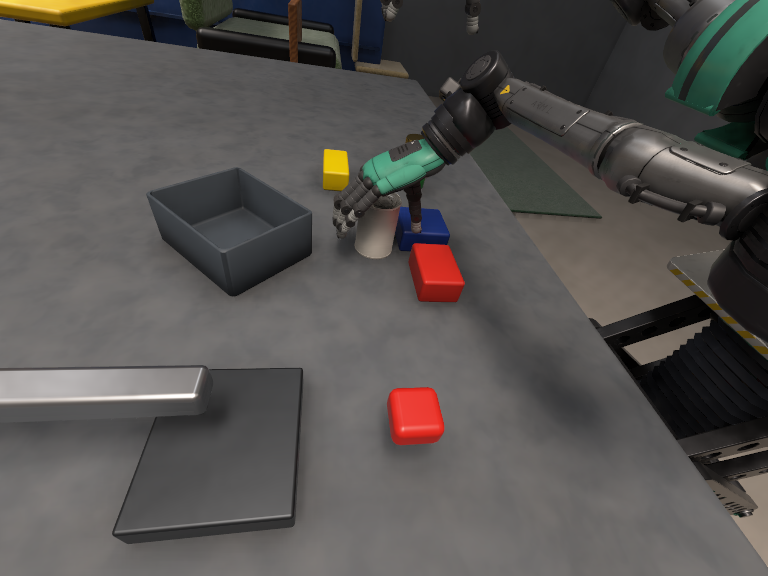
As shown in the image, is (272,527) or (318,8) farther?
(318,8)

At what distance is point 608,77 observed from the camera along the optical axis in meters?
4.262

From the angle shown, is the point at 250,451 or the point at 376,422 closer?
the point at 250,451

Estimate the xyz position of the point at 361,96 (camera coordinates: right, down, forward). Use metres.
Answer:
(-0.078, -0.667, 1.178)

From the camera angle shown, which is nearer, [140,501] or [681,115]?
[140,501]

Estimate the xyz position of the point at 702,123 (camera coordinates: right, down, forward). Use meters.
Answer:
(3.004, -1.551, 3.190)

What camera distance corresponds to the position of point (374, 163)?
43.0 cm

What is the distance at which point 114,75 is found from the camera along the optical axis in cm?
96.0

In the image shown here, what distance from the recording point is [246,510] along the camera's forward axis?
9.75 inches

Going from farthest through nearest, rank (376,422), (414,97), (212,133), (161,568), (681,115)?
1. (681,115)
2. (414,97)
3. (212,133)
4. (376,422)
5. (161,568)

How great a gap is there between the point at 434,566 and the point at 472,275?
37.7cm

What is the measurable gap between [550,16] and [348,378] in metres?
5.161

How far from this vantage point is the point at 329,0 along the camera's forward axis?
2.511 m

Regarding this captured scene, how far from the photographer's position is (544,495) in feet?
1.033

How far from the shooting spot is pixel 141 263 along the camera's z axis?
451 millimetres

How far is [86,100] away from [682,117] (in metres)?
4.658

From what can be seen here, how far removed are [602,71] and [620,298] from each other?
4120mm

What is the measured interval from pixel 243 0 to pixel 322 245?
2.934 m

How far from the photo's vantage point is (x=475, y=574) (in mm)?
265

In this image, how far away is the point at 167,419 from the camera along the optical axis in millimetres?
285

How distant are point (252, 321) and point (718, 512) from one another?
0.521 meters

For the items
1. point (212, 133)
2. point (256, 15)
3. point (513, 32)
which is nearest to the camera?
point (212, 133)

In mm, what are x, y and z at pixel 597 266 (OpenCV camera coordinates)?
(1266, -128, 2006)
